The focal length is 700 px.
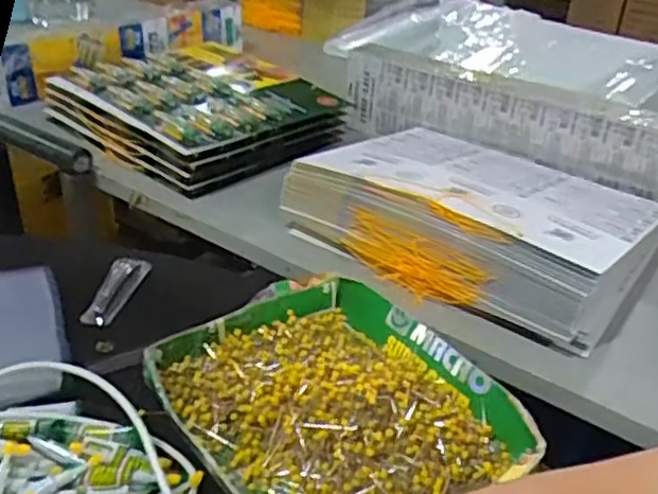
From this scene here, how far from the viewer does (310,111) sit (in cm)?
92.1

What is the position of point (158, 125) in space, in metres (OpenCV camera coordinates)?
(-0.199, -0.142, 0.822)

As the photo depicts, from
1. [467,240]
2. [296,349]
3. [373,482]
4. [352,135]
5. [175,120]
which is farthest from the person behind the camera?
[352,135]

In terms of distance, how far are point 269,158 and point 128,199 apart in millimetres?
175

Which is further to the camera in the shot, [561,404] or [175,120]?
[175,120]

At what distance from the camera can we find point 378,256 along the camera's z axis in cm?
70.3

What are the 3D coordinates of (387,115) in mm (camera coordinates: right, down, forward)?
(81, -183, 975)

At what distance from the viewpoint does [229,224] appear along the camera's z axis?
2.482 feet

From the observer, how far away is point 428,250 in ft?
2.211

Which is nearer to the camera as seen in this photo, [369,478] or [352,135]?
[369,478]

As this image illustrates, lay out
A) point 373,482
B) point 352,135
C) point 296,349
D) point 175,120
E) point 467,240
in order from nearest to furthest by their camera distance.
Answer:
1. point 373,482
2. point 296,349
3. point 467,240
4. point 175,120
5. point 352,135

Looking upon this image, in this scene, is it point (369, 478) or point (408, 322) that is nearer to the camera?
point (369, 478)

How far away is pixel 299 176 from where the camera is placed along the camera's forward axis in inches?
28.90

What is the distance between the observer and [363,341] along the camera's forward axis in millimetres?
622

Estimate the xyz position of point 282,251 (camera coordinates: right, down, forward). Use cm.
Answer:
(-4.9, 0.5, 74.7)

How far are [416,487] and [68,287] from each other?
376 mm

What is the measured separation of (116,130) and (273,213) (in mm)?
228

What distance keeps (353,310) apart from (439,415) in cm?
14.6

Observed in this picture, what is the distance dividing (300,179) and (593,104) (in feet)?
1.330

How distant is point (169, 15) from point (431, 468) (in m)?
0.863

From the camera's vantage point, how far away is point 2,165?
44.88 inches

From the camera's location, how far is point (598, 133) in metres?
0.865

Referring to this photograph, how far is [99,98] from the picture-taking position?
0.856m
